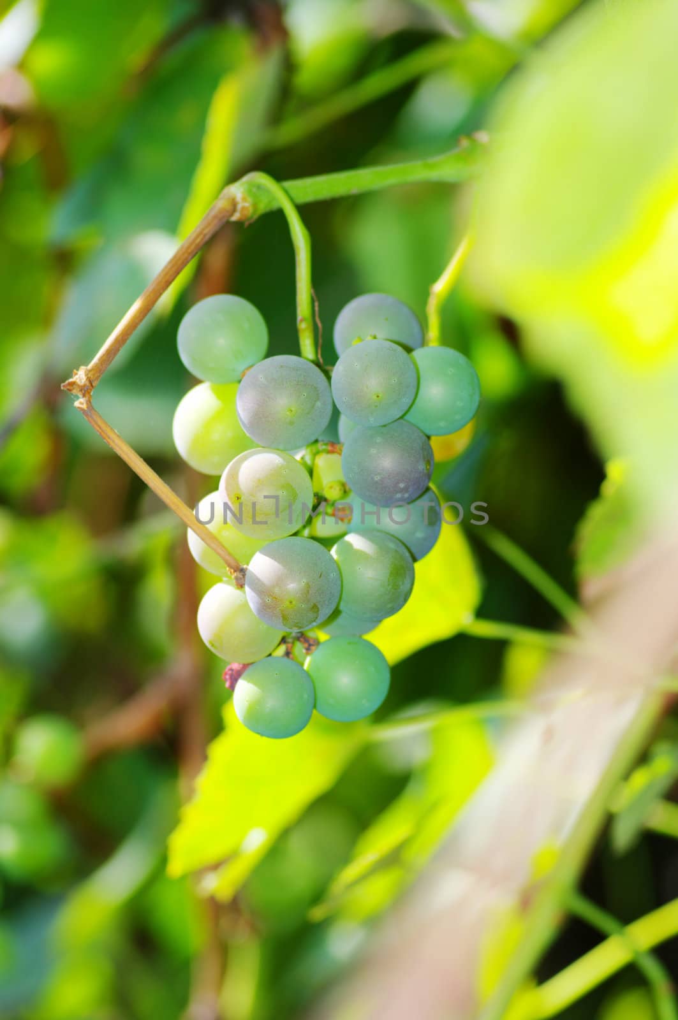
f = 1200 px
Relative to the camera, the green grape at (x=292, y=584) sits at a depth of 18.7 centimetres.
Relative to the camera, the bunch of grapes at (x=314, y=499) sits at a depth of 21.1 centimetres.
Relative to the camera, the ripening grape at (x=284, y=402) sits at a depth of 19.1 centimetres.
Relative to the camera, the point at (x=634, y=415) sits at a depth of 12.4 centimetres.
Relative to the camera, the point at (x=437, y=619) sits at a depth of 26.0 centimetres.
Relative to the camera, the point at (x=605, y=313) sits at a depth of 12.9 centimetres.
